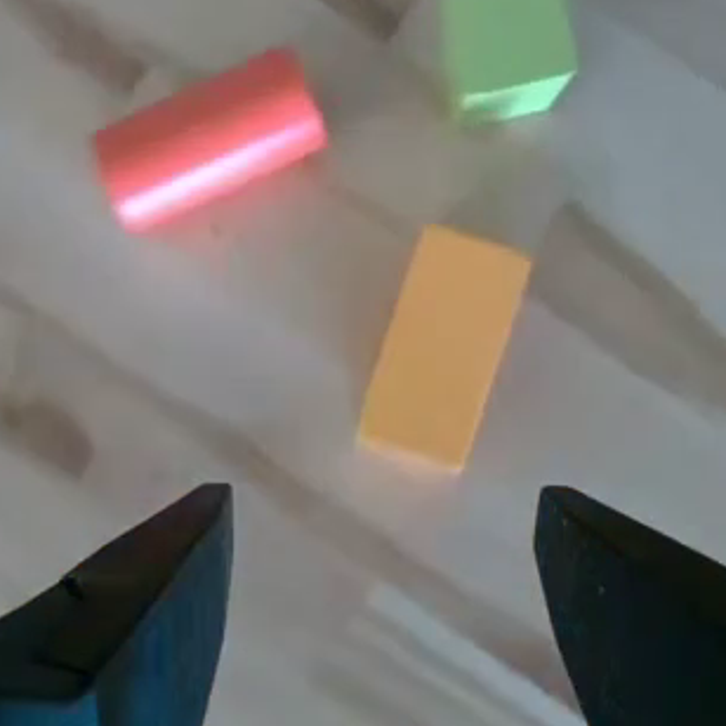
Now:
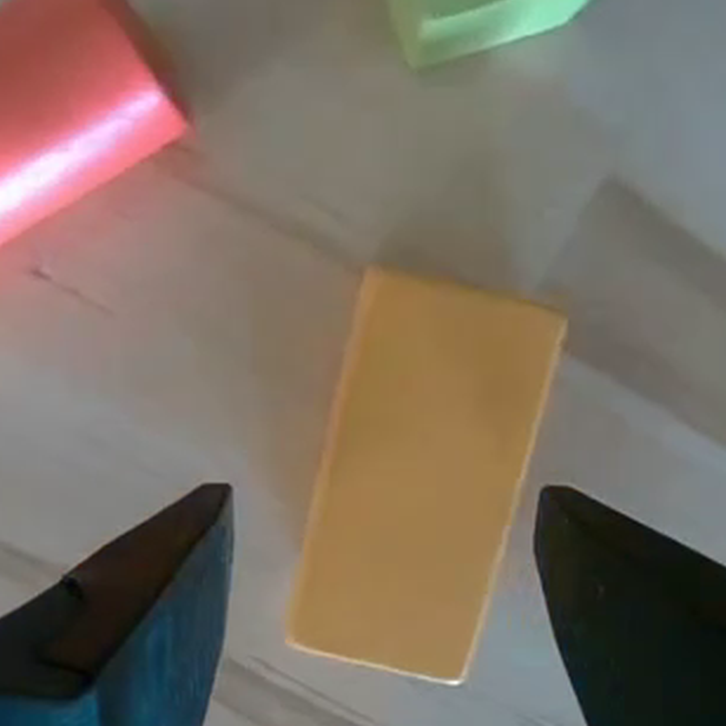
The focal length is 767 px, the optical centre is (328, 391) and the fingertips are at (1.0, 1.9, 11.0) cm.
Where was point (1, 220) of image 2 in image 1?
[216, 183]
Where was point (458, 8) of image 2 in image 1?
[483, 89]
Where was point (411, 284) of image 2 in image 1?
[448, 234]
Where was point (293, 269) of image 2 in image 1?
[374, 237]
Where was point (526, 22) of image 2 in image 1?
[521, 105]
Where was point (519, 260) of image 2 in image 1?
[511, 242]
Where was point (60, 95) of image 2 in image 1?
[266, 114]
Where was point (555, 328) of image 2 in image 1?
[526, 262]
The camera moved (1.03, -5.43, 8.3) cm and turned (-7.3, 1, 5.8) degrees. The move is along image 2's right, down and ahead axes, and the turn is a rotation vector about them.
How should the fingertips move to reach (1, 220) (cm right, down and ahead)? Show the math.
Same point in image 1: (216, 183)
Lens distortion: small
Without the rotation = (216, 183) rotated by (7.3, -1, -5.8) degrees = (171, 87)
Parallax in x = 171 - 1 = 170 px
Pixels from centre = 171 - 328 = -157 px
Depth = (focal length * move right - pixels from centre * move ahead) / parallax = (767 * 1.03 - (-157) * 8.3) / 170 = (790.01 - (-1303.1)) / 170 = 2093.11 / 170 = 12.3 cm
Right of the camera = (x - centre x) * depth / focal length = (1 - 328) * 12.3 / 767 = -5.2 cm
Down from the camera = (y - centre y) * depth / focal length = (220 - 391) * 12.3 / 767 = -2.7 cm
Offset = (right, down, depth) - fingertips = (-5.2, -2.7, 12.3) - (1.0, 1.9, 11.0) = (-6.2, -4.6, 1.3) cm
Would closing now pinch that exact spot? no
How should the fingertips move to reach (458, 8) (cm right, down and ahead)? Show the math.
Same point in image 1: (483, 89)
Lens distortion: small
Without the rotation = (483, 89) rotated by (7.3, -1, -5.8) degrees = (440, -44)
Parallax in y = -44 - 8 = -52 px
Pixels from centre = -44 - 391 = -435 px
Depth = (focal length * move down - pixels from centre * move ahead) / parallax = (767 * (-5.43) - (-435) * 8.3) / (-52) = (-4164.81 - (-3610.5)) / (-52) = -554.31 / (-52) = 10.7 cm
Right of the camera = (x - centre x) * depth / focal length = (458 - 328) * 10.7 / 767 = 1.8 cm
Down from the camera = (y - centre y) * depth / focal length = (8 - 391) * 10.7 / 767 = -5.3 cm
Offset = (right, down, depth) - fingertips = (1.8, -5.3, 10.7) - (1.0, 1.9, 11.0) = (0.8, -7.2, -0.3) cm
Would closing now pinch that exact spot? no
